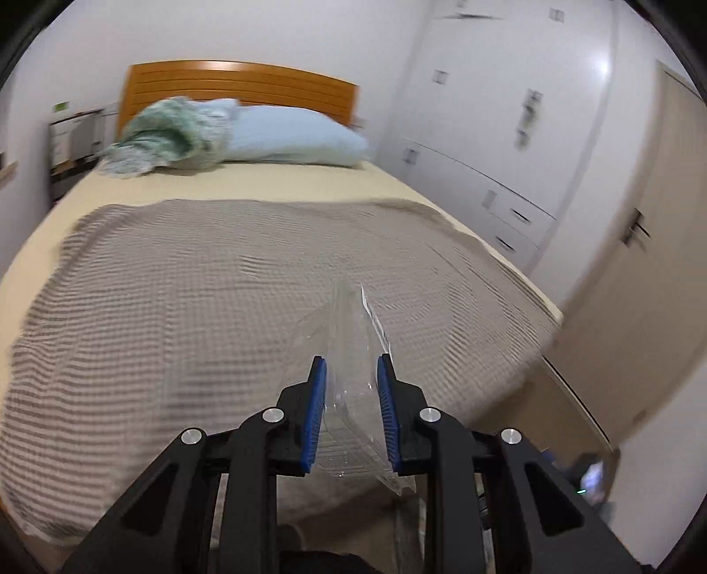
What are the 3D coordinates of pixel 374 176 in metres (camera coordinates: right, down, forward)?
(0.108, -0.652, 1.396)

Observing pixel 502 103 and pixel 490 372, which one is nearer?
pixel 490 372

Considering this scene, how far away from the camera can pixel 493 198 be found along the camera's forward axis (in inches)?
55.11

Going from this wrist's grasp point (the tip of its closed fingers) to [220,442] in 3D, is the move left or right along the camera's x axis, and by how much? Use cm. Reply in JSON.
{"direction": "left", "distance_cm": 4.0}

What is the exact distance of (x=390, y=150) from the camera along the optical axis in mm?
2066

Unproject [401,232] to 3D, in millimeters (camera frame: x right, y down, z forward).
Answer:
(152, -202, 846)

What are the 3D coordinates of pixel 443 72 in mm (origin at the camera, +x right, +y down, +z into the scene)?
(675, -1683, 1448)

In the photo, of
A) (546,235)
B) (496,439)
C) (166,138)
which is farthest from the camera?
(546,235)

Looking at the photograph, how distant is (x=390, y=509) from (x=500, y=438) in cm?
73.4

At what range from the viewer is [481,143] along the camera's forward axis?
1382 millimetres

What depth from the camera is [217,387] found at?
274 mm

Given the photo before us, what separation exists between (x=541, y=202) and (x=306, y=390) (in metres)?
1.563

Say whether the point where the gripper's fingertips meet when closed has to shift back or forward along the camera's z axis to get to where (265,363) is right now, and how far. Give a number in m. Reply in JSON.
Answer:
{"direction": "forward", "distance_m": 0.196}

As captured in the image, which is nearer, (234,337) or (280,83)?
(234,337)

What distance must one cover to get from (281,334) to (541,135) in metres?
1.609

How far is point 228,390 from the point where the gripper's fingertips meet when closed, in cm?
21.8

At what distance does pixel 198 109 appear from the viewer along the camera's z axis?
0.746 meters

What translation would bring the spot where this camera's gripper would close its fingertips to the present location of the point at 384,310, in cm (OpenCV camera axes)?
(5.6, -0.6, 37.3)

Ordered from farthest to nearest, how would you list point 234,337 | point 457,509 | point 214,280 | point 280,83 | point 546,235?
point 280,83, point 546,235, point 214,280, point 234,337, point 457,509

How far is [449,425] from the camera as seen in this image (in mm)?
71

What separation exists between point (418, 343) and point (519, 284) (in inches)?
23.33

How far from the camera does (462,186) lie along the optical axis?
1.569 meters

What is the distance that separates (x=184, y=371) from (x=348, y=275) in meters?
0.374

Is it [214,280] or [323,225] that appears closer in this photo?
[214,280]

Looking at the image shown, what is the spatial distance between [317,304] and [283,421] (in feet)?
1.269

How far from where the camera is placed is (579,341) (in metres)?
1.054

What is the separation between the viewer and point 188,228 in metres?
0.521
